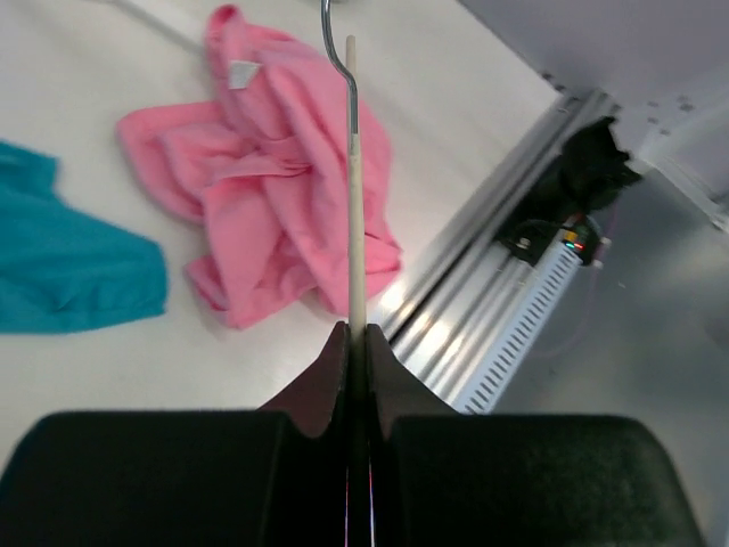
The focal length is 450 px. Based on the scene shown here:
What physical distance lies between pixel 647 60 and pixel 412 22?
37.8 cm

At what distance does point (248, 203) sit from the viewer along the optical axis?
17.26 inches

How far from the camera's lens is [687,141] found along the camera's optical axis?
45.6cm

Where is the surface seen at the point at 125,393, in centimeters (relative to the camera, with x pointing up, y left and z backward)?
(-10.2, 21.1, -38.7)

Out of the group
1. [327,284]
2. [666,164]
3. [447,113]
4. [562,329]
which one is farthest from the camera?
[666,164]

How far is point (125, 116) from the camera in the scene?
0.452m

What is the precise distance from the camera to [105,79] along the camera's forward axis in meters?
0.481

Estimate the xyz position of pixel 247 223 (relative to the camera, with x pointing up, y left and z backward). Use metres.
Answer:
(0.052, 0.116, -0.433)

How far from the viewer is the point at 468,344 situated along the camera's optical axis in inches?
20.22

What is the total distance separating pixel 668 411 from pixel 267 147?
594mm

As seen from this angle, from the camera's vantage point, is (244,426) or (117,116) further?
(117,116)

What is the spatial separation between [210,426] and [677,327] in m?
0.749

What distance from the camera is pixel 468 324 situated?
0.523 m

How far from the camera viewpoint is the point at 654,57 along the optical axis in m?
0.687

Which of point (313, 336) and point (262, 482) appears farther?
point (313, 336)

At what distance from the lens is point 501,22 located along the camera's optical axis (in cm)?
75.9

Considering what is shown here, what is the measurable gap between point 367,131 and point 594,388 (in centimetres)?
41.3
